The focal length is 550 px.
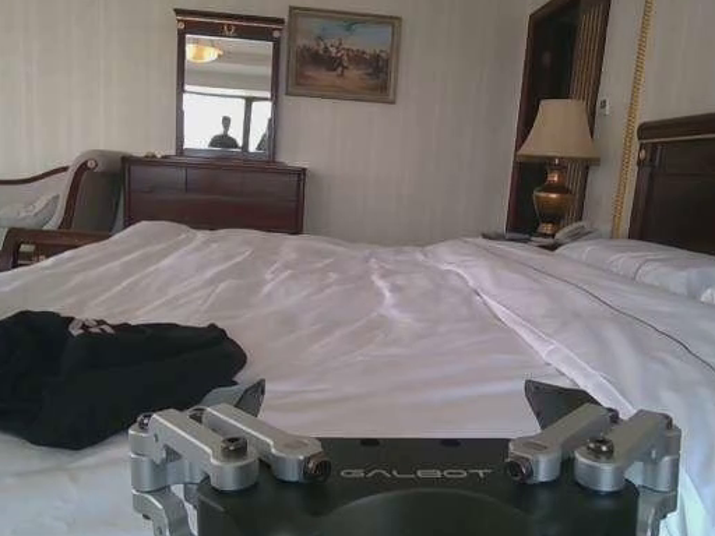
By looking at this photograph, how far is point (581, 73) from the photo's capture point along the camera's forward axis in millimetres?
3023

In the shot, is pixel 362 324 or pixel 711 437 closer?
pixel 711 437

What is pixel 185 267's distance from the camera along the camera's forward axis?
4.395 feet

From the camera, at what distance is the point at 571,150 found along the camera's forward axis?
2.672m

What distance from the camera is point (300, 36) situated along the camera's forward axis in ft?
12.473

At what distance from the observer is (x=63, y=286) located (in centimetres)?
108.7

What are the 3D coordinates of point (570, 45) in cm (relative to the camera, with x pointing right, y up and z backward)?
(149.6, 156.5, -376.7)

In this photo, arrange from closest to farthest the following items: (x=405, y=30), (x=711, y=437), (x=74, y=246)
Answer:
(x=711, y=437) → (x=74, y=246) → (x=405, y=30)

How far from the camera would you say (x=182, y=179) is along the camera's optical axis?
3.453m

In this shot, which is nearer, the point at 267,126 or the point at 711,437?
the point at 711,437

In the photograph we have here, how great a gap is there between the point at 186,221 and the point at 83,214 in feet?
1.960

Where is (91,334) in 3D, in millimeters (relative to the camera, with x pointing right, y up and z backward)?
(-320, -80, -663)

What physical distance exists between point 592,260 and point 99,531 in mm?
1906

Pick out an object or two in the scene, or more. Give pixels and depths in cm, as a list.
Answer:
- T-shirt (69, 374): 59.9 cm

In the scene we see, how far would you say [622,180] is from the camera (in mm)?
2598

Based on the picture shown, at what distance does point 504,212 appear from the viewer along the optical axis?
13.632ft

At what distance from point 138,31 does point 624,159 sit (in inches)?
125.52

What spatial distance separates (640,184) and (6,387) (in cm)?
243.0
